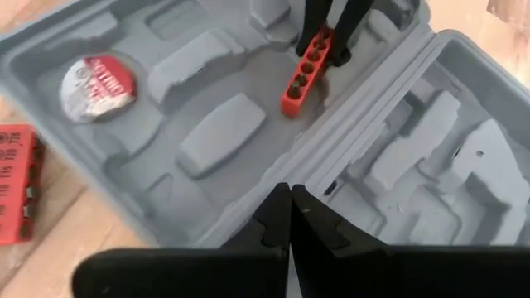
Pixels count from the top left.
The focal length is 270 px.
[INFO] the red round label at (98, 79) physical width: 3.5 cm.
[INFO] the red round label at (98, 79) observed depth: 13.2 cm.
